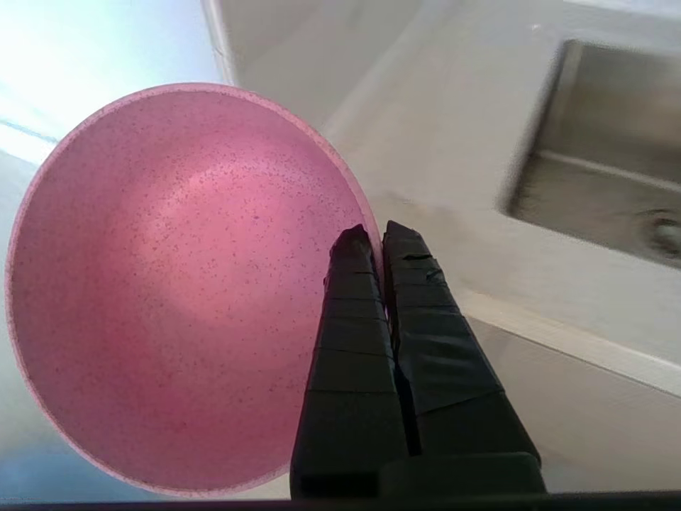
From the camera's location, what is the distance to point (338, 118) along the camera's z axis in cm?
46.7

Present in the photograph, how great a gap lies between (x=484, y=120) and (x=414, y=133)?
8.5 cm

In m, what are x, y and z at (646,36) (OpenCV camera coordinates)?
(0.443, -0.316, 0.667)

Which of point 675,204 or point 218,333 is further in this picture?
point 675,204

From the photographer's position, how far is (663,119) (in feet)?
2.308

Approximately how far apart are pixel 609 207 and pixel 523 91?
0.308m

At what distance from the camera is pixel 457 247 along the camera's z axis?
0.413 meters

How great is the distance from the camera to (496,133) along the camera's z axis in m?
0.516

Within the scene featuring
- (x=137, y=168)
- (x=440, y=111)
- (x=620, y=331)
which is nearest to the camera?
(x=137, y=168)

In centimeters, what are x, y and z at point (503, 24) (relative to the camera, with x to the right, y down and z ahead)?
(24.0, -34.1, 68.2)

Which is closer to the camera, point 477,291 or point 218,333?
point 218,333

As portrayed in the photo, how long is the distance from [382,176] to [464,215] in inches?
3.67

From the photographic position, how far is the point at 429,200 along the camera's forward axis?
1.480 ft

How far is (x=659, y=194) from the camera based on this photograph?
764mm

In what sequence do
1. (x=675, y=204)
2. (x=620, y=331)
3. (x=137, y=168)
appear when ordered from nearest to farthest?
1. (x=137, y=168)
2. (x=620, y=331)
3. (x=675, y=204)

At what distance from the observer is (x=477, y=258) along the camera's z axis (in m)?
0.405

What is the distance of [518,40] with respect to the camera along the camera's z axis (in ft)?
2.143

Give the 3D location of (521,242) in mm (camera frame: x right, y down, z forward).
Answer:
(162, -12, 415)

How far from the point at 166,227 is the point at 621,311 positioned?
0.353 m

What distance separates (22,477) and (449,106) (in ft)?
1.758

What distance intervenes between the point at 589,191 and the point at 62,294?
816 mm

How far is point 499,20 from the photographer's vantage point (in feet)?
2.259
